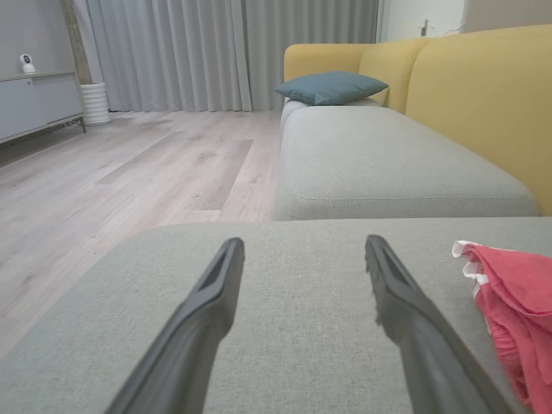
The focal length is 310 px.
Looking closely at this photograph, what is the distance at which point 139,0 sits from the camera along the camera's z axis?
331.0 centimetres

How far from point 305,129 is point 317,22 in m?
2.82

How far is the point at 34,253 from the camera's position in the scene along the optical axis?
3.574 ft

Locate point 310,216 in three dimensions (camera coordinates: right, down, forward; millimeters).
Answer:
(69, 19, 616)

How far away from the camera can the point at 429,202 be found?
0.60 meters

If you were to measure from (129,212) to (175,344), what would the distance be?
1.41m

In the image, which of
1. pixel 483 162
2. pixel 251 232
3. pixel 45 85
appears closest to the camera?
pixel 251 232

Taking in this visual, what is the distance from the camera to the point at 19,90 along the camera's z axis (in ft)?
6.86

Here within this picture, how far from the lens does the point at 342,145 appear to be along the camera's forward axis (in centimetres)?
83.4

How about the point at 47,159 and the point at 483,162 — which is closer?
the point at 483,162

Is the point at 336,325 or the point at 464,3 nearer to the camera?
the point at 336,325

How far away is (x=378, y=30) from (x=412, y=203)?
3.20 m

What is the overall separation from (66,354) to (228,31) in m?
3.71

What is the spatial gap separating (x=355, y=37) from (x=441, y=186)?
3.31 m

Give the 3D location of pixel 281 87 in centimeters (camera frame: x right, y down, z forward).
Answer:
(3.7, -71.0, 186.6)

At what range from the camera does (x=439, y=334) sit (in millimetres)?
63

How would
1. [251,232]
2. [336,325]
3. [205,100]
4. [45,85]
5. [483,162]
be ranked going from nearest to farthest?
[336,325]
[251,232]
[483,162]
[45,85]
[205,100]

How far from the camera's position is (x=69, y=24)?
2.80m

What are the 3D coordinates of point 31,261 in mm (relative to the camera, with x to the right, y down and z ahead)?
(-801, 179, 1049)

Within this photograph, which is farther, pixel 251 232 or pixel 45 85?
pixel 45 85

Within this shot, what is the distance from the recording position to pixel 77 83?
2656 millimetres

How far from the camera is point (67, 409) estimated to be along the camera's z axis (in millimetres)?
220

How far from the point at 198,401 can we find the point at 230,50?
383.5cm
